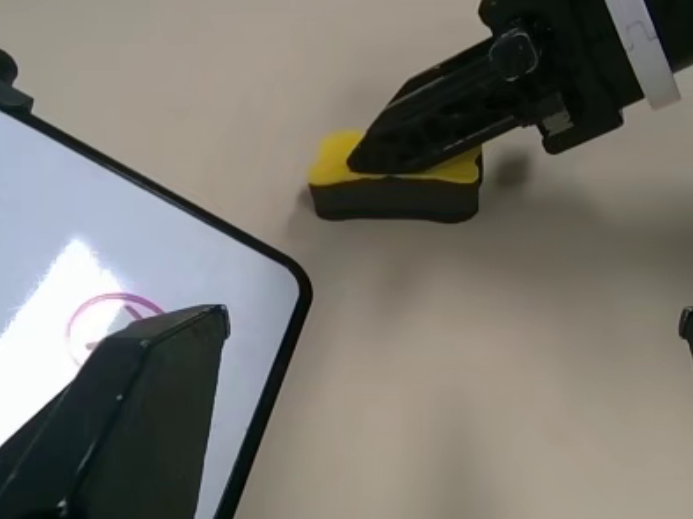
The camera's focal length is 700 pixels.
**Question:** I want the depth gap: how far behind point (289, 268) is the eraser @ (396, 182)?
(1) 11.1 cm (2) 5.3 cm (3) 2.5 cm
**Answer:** 2

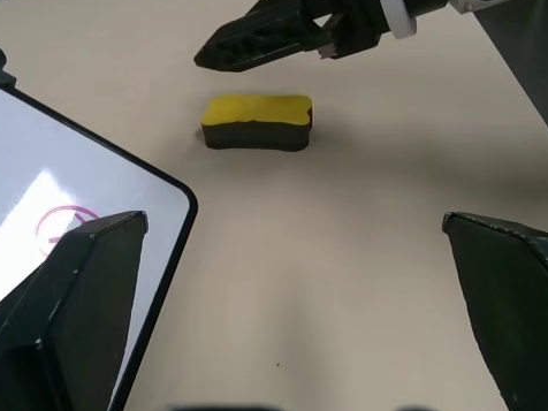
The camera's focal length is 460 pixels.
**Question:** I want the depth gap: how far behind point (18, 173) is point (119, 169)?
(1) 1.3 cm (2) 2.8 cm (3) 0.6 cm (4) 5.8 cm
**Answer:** 2

